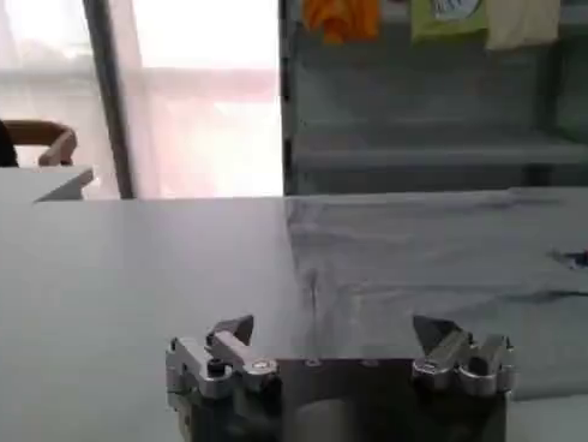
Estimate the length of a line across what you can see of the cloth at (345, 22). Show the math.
Actual size ≈ 18.0 cm
Endpoints: (304, 22), (378, 22)
Size in the image = 378 - 304 = 74 px
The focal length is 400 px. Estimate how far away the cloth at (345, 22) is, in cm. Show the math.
Depth = focal length · actual size / size in the image = 400 · 18.0 / 74 = 97.3 cm
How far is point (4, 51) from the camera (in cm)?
151.8
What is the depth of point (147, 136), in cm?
163.3
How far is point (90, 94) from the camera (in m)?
1.582
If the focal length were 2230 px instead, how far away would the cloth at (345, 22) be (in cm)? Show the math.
Depth = focal length · actual size / size in the image = 2230 · 18.0 / 74 = 542.4 cm
